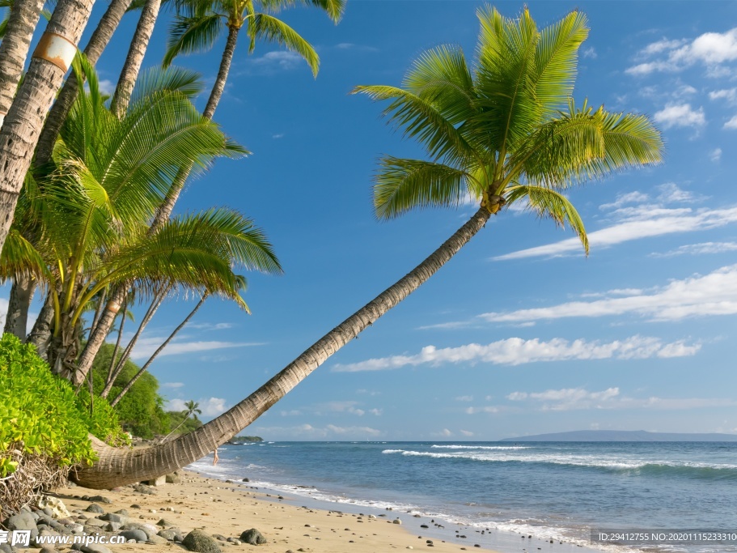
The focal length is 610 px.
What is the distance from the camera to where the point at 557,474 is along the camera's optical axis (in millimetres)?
27943

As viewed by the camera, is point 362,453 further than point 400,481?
Yes

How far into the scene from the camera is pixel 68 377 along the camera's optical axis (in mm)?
8927

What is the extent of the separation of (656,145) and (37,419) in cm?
893

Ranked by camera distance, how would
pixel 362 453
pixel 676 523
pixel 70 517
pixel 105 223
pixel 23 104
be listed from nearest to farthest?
pixel 23 104 → pixel 70 517 → pixel 105 223 → pixel 676 523 → pixel 362 453

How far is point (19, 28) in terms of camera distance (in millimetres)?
6017

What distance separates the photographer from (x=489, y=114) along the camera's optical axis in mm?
9298

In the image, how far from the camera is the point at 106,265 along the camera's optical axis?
29.1 feet

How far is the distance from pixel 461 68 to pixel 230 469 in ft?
83.0

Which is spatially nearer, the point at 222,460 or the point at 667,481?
the point at 667,481

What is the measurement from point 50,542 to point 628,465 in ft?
112

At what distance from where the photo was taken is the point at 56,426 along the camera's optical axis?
6350 mm

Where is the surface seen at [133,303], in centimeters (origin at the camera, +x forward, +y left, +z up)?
(1136, 441, -50)

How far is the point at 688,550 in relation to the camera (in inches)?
402

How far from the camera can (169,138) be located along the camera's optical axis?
327 inches

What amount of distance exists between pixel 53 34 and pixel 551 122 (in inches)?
258

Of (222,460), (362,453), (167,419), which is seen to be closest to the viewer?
(222,460)

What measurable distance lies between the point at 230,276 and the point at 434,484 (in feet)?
56.7

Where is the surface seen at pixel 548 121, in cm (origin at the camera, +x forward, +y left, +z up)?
(945, -280, 242)

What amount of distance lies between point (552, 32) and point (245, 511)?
32.5ft

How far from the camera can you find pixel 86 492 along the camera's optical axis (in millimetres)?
9068

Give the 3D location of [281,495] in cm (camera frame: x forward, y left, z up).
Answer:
(1691, 243, -611)

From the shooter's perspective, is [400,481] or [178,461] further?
[400,481]
